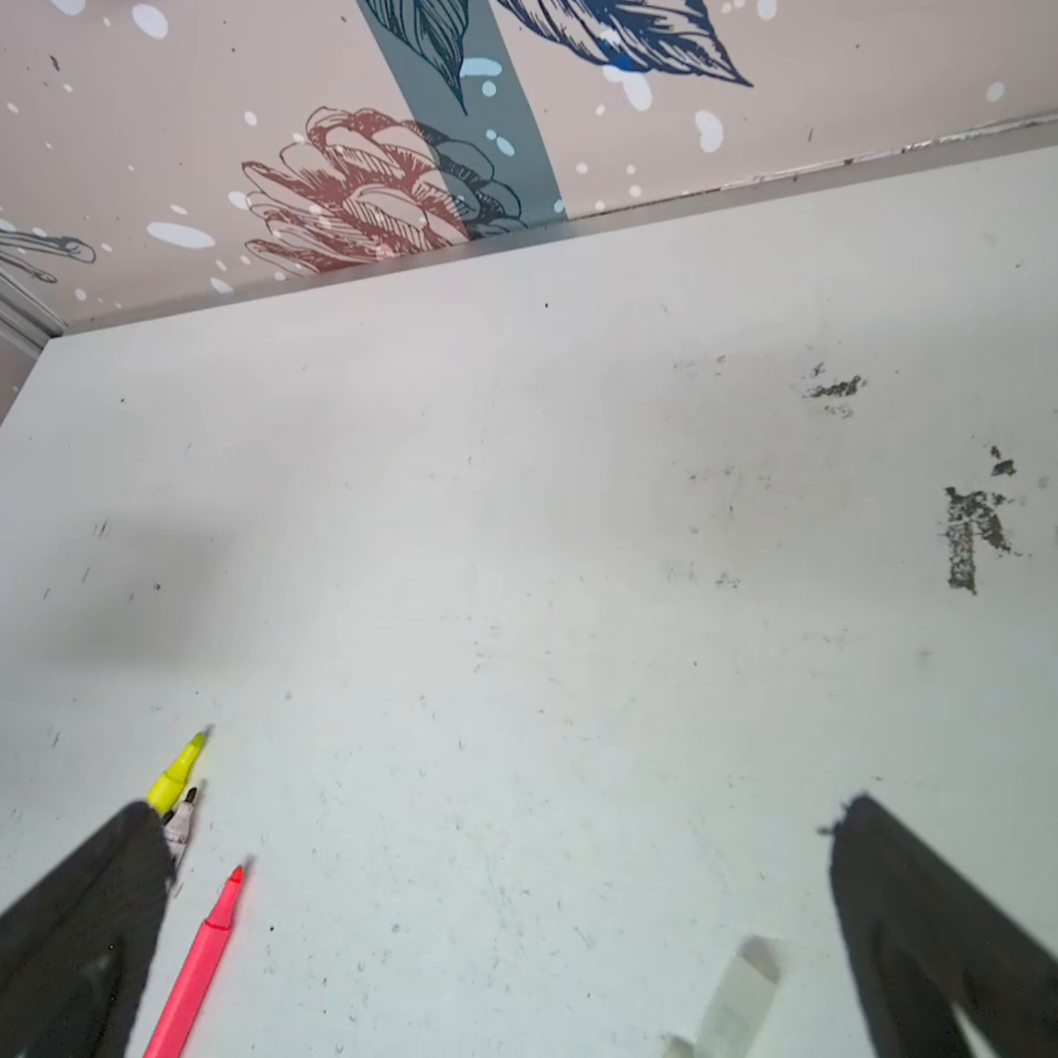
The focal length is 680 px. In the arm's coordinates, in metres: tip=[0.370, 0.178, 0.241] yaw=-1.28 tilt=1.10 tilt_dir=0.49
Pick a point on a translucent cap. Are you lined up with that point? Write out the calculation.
Translucent cap: pixel (737, 994)
Where the gripper would land, going straight down: (710, 911)
Gap right in the image ≈ 0.006 m
Gap up in the image ≈ -0.025 m
Image right, in the arm's axes = (cos(yaw), sin(yaw)) = (cos(-1.28), sin(-1.28)) = (0.287, -0.958)
Image up, in the arm's axes = (-sin(yaw), cos(yaw)) = (0.958, 0.287)
Move = gap right × image right + gap up × image up = 0.006 × (0.287, -0.958) + (-0.025) × (0.958, 0.287) = (-0.022, -0.013) m
Target = tip + move = (0.370, 0.178) + (-0.022, -0.013) = (0.348, 0.165) m
Length of the move = √((-0.022)² + (-0.013)²) = 0.026 m
Lined up (within 0.02 m)? 0.026 ≥ 0.02, so no
